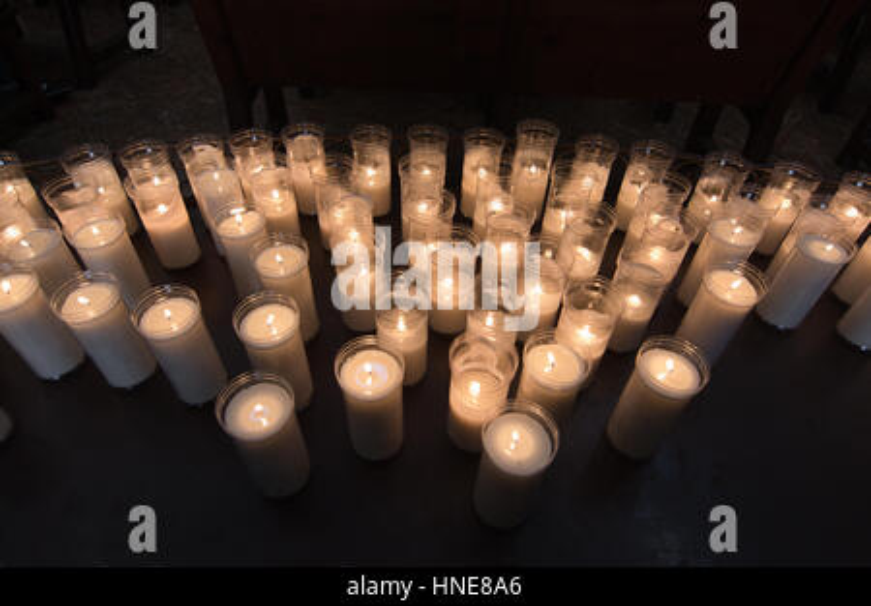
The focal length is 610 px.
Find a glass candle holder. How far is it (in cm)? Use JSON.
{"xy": [513, 463], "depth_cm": 51.5}
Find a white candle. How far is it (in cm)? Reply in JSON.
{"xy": [372, 395], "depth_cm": 54.3}
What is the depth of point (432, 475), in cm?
60.1
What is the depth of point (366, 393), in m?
0.545
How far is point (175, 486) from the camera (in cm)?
58.8
